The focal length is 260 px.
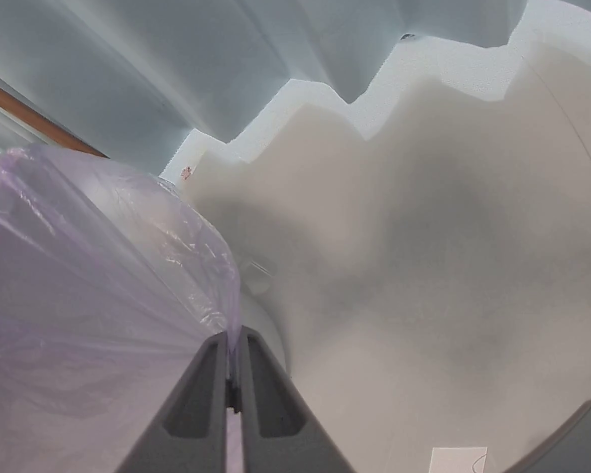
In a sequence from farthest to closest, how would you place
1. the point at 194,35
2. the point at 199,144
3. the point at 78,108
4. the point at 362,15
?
the point at 199,144 → the point at 78,108 → the point at 194,35 → the point at 362,15

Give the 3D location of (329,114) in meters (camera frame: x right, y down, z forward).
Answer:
(0.047, -0.152, 0.310)

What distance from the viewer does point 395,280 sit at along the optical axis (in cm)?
20.7

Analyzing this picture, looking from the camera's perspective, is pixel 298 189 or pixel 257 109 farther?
pixel 257 109

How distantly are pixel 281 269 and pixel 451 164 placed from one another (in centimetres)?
18.8

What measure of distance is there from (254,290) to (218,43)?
307mm

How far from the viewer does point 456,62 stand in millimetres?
238

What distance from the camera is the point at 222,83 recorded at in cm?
30.5

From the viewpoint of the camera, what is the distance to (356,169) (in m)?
0.263

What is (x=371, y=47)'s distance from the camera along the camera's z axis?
0.766 feet

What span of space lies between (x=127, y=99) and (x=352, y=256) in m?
0.427

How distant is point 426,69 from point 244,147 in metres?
0.268

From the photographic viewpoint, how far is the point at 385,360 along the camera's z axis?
0.618ft

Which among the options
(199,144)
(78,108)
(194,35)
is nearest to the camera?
(194,35)

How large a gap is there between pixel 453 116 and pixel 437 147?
0.041 meters

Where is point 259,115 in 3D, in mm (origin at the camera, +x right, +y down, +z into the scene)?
(-51, -184, 369)

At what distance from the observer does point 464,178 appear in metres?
0.204

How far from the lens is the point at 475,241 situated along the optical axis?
0.184m

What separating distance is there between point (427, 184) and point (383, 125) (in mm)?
87

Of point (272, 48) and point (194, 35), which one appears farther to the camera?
point (272, 48)

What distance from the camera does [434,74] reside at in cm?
25.0

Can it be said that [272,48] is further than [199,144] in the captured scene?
No

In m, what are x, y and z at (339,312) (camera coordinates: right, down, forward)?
(0.038, 0.064, 0.224)
